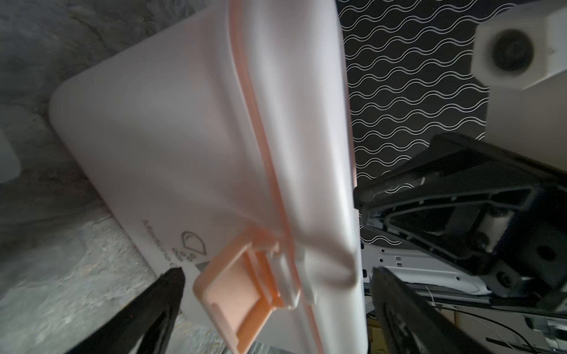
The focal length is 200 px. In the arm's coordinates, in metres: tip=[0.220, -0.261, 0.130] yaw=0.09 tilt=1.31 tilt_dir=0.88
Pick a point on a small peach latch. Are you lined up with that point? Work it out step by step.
Small peach latch: at (236, 294)
Going straight down, the gripper lands at: (260, 278)
Error right in the image ≈ -0.010 m
Error up in the image ≈ -0.005 m
Image right, in the arm's axes = (cos(yaw), sin(yaw)) = (cos(0.09), sin(0.09)) = (0.996, 0.090)
Image up, in the arm's axes = (-sin(yaw), cos(yaw)) = (-0.090, 0.996)
Move = error right × image right + error up × image up = -0.010 × (0.996, 0.090) + (-0.005) × (-0.090, 0.996) = (-0.010, -0.006) m
Goal = tip + move = (0.220, -0.261) + (-0.010, -0.006) = (0.210, -0.267) m
Length of the move = √((-0.010)² + (-0.006)²) = 0.012 m
Lined up (within 0.02 m)? 0.012 < 0.02, so yes
